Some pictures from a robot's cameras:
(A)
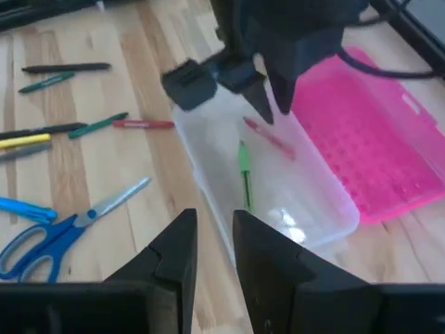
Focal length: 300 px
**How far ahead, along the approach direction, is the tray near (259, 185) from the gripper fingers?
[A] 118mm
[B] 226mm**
B

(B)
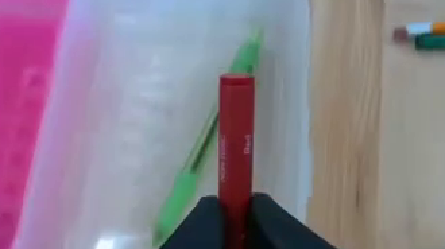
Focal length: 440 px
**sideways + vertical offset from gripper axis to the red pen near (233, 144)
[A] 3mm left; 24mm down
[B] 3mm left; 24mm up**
B

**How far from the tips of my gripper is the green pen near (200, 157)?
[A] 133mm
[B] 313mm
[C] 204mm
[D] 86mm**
A

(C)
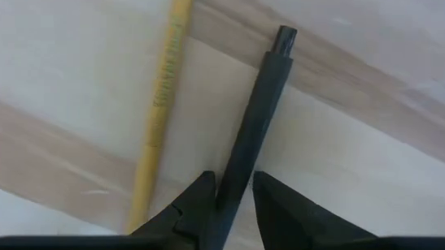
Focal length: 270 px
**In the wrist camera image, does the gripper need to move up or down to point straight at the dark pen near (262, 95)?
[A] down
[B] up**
B

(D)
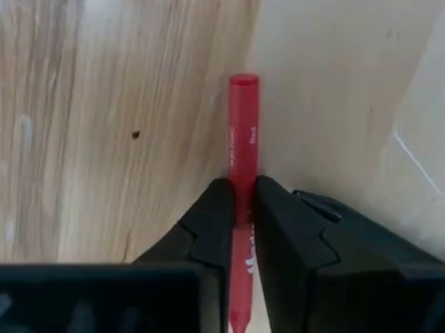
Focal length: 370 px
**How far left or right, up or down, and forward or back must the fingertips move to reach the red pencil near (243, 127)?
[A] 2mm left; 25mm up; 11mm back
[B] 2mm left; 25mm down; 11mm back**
A

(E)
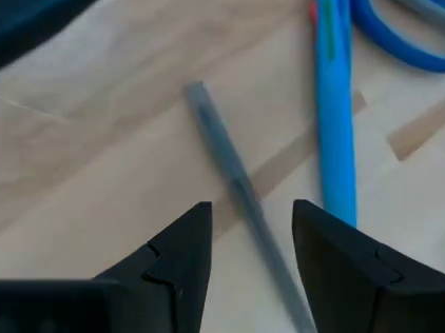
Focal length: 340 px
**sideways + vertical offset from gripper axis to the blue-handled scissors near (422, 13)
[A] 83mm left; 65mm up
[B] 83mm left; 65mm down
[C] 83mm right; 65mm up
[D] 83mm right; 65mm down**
C

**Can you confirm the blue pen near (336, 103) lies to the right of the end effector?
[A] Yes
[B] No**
A

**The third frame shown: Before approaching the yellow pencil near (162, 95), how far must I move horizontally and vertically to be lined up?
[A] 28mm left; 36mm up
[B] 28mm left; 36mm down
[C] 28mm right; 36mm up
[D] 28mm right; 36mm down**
A

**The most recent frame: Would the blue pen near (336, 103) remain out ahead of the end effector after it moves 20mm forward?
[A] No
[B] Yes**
B

